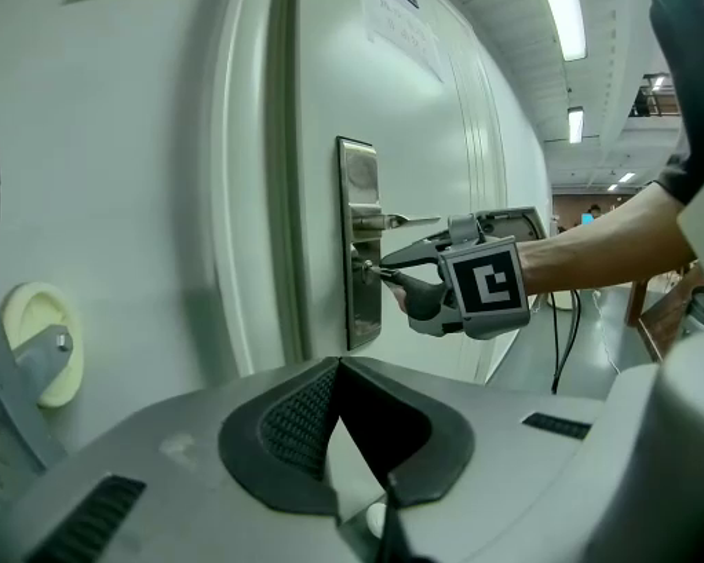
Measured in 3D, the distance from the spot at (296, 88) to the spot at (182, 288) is 0.291 m.
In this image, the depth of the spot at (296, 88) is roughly 0.197 m.
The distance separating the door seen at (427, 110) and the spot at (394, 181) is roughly 0.241 m.
